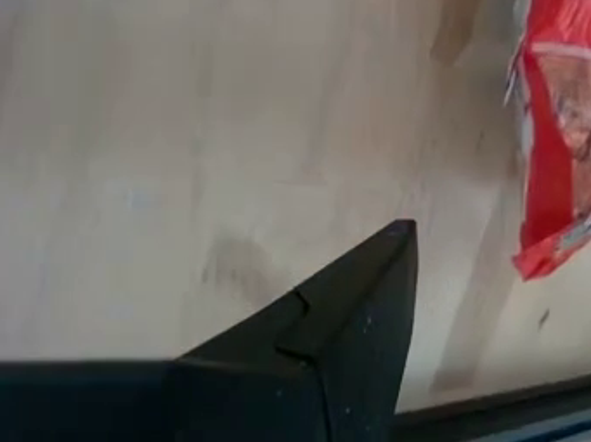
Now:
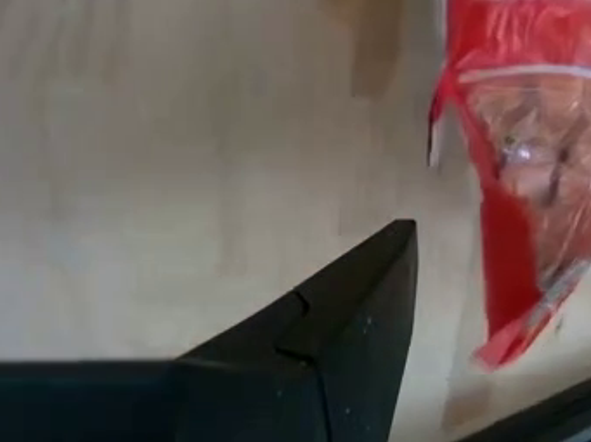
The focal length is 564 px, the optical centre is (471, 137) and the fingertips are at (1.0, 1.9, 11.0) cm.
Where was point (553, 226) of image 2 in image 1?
[584, 176]
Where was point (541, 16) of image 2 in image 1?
out of view
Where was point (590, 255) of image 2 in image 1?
out of view
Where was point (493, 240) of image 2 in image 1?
[537, 174]
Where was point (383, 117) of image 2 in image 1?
[447, 84]
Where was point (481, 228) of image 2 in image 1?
[529, 163]
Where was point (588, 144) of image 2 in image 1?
out of view
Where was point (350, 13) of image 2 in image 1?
out of view
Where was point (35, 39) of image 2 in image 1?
out of view
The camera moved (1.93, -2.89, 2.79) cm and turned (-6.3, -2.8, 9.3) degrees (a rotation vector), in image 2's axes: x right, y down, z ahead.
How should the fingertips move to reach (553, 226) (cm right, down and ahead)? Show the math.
Match in image 1: (584, 176)
Lens distortion: small
With the camera's turn undone = (584, 176) rotated by (6.3, 2.8, -9.3) degrees = (613, 93)
Shift in y = 93 − 226 = -133 px
Pixels from centre = 93 − 137 = -44 px
Depth = (focal length × move down − pixels from centre × move ahead) / shift = (564 × (-2.89) − (-44) × 2.79) / (-133) = (-1629.96 − (-122.76)) / (-133) = -1507.2 / (-133) = 11.3 cm
Right of the camera = (x − centre x) × depth / focal length = (553 − 471) × 11.3 / 564 = 1.6 cm
Down from the camera = (y − centre y) × depth / focal length = (226 − 137) × 11.3 / 564 = 1.8 cm
From the fingertips = (right, down, depth) − fingertips = (1.6, 1.8, 11.3) − (1.0, 1.9, 11.0) = (0.6, -0.1, 0.3) cm
If I closed now, would that point be between the fingertips? yes
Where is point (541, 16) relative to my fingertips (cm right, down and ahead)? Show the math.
Match in image 1: out of view, so can't triangulate
Estimated depth ≈ 10.6 cm
Right of the camera = (x − centre x) × depth / focal length = (541 − 471) × 10.6 / 564 = 1.3 cm
Down from the camera = (y − centre y) × depth / focal length = (16 − 137) × 10.6 / 564 = -2.3 cm
From the fingertips = (right, down, depth) − fingertips = (1.3, -2.3, 10.6) − (1.0, 1.9, 11.0) = (0.3, -4.2, -0.4) cm
If I closed now, would that point be between the fingertips? no
